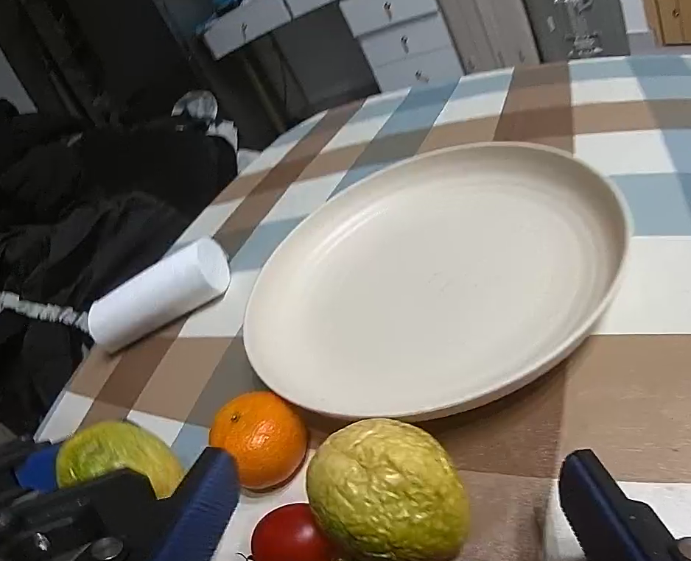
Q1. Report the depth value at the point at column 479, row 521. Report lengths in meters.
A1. About 0.129 meters

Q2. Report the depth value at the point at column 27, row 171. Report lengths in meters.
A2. About 0.623 meters

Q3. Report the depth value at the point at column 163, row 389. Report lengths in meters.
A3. About 0.276 meters

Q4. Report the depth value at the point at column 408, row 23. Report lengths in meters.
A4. About 1.510 meters

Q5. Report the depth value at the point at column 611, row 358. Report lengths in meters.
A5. About 0.151 meters

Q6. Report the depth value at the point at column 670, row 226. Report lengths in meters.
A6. About 0.185 meters

